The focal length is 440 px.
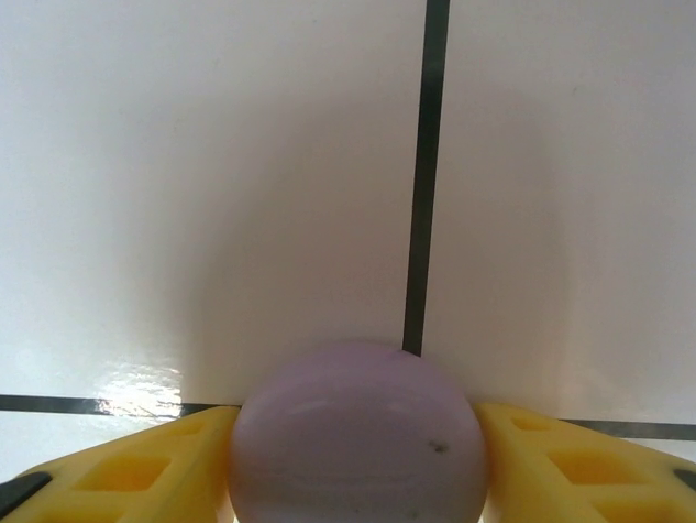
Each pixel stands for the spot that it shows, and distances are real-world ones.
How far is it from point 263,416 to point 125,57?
6.7 centimetres

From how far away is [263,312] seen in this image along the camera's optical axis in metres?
0.088

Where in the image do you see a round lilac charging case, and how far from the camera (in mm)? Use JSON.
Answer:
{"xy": [358, 439], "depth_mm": 71}

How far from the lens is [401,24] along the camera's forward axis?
2.91 inches

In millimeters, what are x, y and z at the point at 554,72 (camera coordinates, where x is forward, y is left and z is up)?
(75, -36, 33)

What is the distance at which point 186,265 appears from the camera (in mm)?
86

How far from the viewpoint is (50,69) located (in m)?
0.077

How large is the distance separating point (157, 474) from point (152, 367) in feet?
0.088

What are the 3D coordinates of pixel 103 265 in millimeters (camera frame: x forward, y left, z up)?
(86, 49, -1)

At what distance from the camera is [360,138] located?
7.9 cm

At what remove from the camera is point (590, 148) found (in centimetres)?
7.8

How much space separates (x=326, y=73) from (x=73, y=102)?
46mm

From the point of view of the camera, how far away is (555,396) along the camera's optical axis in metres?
0.091

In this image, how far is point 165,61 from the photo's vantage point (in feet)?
0.250
